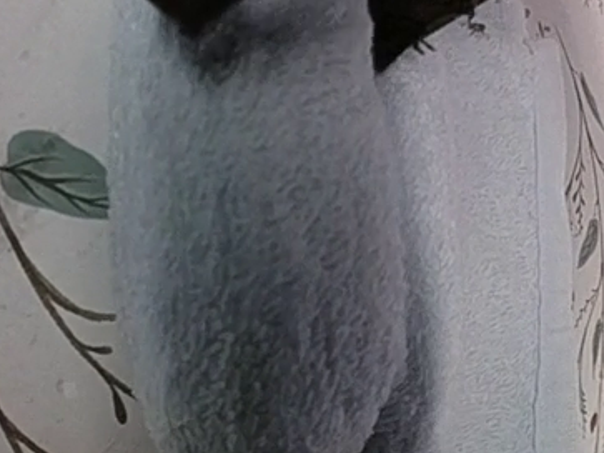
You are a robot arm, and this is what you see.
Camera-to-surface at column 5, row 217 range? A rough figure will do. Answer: 9 cm
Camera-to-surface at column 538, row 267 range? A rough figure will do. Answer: 18 cm
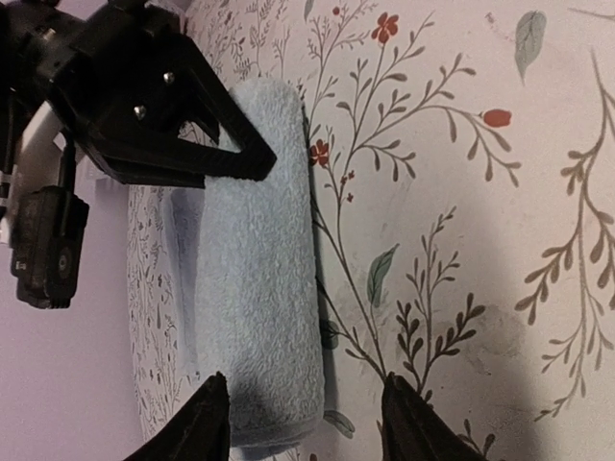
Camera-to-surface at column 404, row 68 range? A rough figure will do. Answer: 13 cm
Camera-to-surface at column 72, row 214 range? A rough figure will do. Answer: 12 cm
